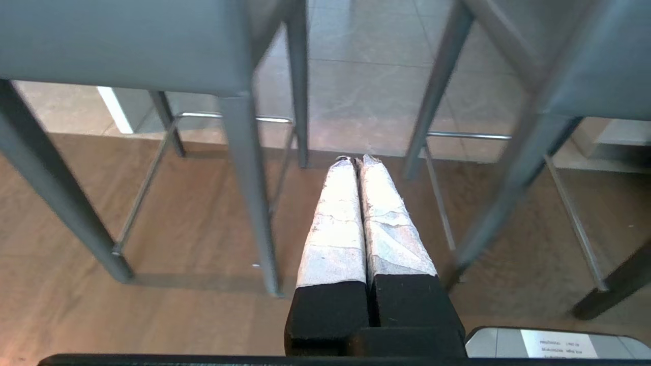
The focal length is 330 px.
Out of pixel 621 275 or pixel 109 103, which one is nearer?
pixel 621 275

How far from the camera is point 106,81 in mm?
343

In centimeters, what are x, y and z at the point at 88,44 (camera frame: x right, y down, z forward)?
(-22.4, -13.5, 31.0)

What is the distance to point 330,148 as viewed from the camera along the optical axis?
1.061 m

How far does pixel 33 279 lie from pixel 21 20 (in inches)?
26.93

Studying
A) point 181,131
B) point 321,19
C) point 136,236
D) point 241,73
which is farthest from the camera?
point 321,19

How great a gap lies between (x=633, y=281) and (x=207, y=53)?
2.603 ft

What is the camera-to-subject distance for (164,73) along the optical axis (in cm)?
32.9

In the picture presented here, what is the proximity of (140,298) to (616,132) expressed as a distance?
1355mm

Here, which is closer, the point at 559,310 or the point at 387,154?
the point at 559,310

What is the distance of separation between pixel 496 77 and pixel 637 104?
118.1 centimetres

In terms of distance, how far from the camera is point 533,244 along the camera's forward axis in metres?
0.853

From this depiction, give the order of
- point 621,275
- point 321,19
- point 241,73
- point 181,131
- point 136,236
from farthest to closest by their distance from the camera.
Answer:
point 321,19
point 181,131
point 136,236
point 621,275
point 241,73

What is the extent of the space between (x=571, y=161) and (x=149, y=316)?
50.29 inches

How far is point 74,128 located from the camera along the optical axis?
3.493ft

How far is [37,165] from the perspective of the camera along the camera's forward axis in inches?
18.48

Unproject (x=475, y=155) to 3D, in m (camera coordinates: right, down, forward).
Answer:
(0.485, -0.102, 1.064)

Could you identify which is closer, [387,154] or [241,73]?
[241,73]

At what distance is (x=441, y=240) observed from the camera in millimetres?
856

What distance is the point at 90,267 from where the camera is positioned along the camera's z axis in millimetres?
764

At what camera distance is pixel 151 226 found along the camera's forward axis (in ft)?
2.759

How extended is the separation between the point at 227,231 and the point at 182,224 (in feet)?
0.391

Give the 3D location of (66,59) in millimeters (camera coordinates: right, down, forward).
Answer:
(-256, -127, 324)
